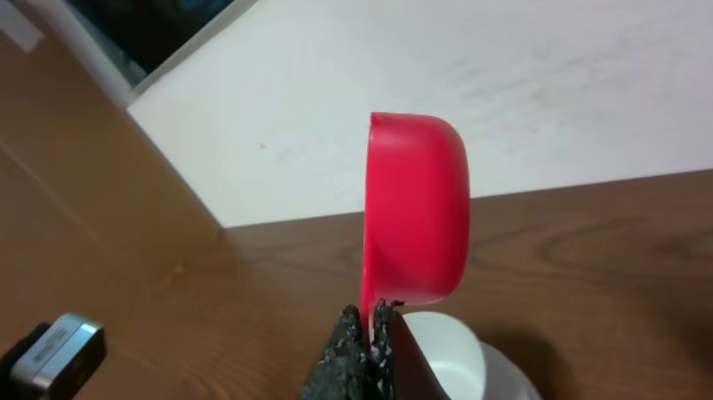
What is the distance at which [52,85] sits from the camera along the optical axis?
0.837m

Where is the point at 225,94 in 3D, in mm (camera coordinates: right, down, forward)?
(-231, -185, 730)

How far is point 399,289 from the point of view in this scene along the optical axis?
0.097 meters

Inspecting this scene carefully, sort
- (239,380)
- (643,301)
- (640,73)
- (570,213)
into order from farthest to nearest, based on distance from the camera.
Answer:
(239,380)
(570,213)
(640,73)
(643,301)

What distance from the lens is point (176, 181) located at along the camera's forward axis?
1.004 meters

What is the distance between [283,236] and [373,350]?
2.440ft

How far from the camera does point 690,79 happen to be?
35.6 centimetres

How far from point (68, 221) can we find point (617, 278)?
936mm

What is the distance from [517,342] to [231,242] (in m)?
0.726

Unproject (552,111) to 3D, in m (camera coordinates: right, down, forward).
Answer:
(0.209, -0.094, 0.437)

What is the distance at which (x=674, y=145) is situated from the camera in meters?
0.394

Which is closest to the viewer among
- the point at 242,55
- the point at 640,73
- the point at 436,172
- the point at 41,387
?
the point at 436,172

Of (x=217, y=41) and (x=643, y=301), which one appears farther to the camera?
(x=217, y=41)

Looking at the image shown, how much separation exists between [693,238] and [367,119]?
390mm

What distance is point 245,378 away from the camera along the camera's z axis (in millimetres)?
502

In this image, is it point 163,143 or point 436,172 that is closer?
point 436,172

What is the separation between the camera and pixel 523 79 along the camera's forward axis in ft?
1.427

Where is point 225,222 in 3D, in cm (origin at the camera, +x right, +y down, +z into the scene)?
(-32.7, 5.6, 103.5)

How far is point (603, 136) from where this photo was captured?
0.424m

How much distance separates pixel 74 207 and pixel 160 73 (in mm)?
325

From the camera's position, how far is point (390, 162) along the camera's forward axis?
0.316ft

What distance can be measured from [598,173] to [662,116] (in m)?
0.086
